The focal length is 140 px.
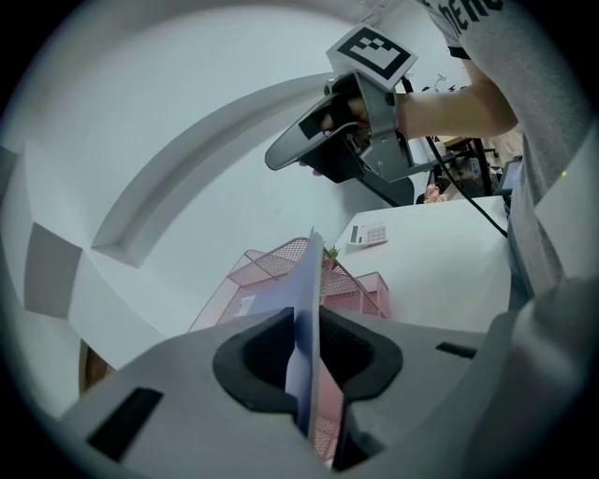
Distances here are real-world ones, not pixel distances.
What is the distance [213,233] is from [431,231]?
0.827 meters

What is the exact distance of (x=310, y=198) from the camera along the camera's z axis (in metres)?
0.691

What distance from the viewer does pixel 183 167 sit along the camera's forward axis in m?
0.446

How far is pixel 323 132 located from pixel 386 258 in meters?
0.475

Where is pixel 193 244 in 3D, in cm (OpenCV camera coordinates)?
(-42.5, 2.7, 48.4)

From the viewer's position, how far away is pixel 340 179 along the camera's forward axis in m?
0.187

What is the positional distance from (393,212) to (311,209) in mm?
401

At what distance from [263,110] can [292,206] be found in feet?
1.707

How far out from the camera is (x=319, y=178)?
708 mm

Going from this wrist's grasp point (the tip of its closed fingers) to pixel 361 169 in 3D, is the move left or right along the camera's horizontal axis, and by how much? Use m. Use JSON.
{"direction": "right", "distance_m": 0.073}

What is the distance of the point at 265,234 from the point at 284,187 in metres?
0.235

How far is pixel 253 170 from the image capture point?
569 millimetres

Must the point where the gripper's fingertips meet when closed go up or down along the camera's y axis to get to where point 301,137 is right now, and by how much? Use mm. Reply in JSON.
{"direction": "up", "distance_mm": 155}

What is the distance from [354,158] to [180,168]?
649mm

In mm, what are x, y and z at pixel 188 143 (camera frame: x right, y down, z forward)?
(-411, -348, 381)

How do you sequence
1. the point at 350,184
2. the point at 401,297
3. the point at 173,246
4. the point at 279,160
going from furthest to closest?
the point at 350,184 → the point at 173,246 → the point at 401,297 → the point at 279,160

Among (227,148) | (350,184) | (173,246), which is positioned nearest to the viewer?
(173,246)

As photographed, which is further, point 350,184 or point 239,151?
point 350,184

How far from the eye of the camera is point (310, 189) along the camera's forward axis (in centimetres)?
68.9

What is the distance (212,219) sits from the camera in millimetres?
513

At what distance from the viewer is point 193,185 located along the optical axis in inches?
18.52

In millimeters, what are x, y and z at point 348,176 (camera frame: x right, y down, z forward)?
(67, -85, 181)

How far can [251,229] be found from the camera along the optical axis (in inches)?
22.86

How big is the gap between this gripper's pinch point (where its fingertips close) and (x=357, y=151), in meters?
0.184

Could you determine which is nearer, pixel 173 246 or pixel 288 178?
pixel 173 246

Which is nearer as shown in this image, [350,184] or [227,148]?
[227,148]

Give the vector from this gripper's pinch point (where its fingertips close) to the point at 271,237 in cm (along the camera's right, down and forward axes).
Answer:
(-13.5, -5.7, 51.1)
